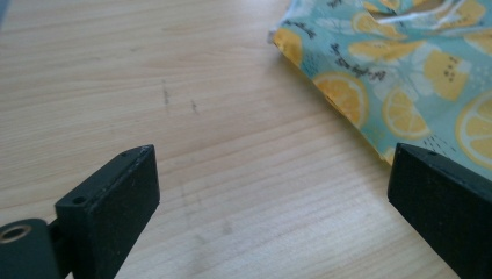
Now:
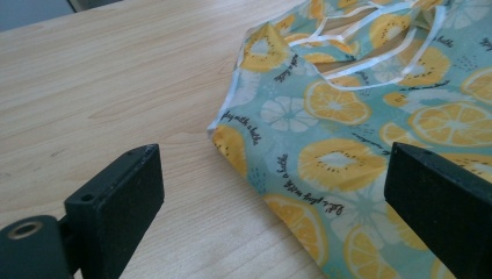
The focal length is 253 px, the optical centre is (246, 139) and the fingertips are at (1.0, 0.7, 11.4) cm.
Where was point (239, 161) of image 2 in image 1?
[295, 52]
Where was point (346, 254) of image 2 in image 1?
[384, 110]
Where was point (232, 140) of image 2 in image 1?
[290, 38]
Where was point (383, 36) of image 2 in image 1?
out of view
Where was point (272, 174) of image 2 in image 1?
[326, 54]
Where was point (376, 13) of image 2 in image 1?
out of view
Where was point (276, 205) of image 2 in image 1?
[325, 83]
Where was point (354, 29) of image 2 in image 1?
out of view
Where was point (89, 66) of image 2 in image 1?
out of view
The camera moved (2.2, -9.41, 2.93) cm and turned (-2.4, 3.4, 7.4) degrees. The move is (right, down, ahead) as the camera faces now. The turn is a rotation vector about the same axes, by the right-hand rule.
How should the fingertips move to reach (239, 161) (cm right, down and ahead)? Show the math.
Same point in image 1: (295, 52)
Lens distortion: small
Without the rotation = (295, 52) rotated by (2.4, -3.4, -7.4) degrees = (268, 36)
Parallax in y = 36 - 161 = -125 px
Pixels from centre = 36 - 139 = -103 px
Depth = (focal length * move down - pixels from centre * move ahead) / parallax = (253 * (-9.41) - (-103) * 2.93) / (-125) = (-2380.73 - (-301.79)) / (-125) = -2078.94 / (-125) = 16.6 cm
Right of the camera = (x - centre x) * depth / focal length = (239 - 246) * 16.6 / 253 = -0.5 cm
Down from the camera = (y - centre y) * depth / focal length = (161 - 139) * 16.6 / 253 = 1.4 cm
From the fingertips = (right, down, depth) - fingertips = (-0.5, 1.4, 16.6) - (1.0, 0.7, 11.4) = (-1.5, 0.7, 5.2) cm
Between the fingers? no
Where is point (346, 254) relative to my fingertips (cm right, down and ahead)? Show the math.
Same point in image 1: (384, 110)
Lens distortion: small
Without the rotation = (384, 110) rotated by (2.4, -3.4, -7.4) degrees = (361, 84)
Parallax in y = 84 - 254 = -170 px
Pixels from centre = 84 - 139 = -55 px
Depth = (focal length * move down - pixels from centre * move ahead) / parallax = (253 * (-9.41) - (-55) * 2.93) / (-170) = (-2380.73 - (-161.15)) / (-170) = -2219.58 / (-170) = 13.1 cm
Right of the camera = (x - centre x) * depth / focal length = (346 - 246) * 13.1 / 253 = 5.2 cm
Down from the camera = (y - centre y) * depth / focal length = (254 - 139) * 13.1 / 253 = 6.0 cm
From the fingertips = (right, down, depth) - fingertips = (5.2, 6.0, 13.1) - (1.0, 0.7, 11.4) = (4.2, 5.3, 1.7) cm
Between the fingers? no
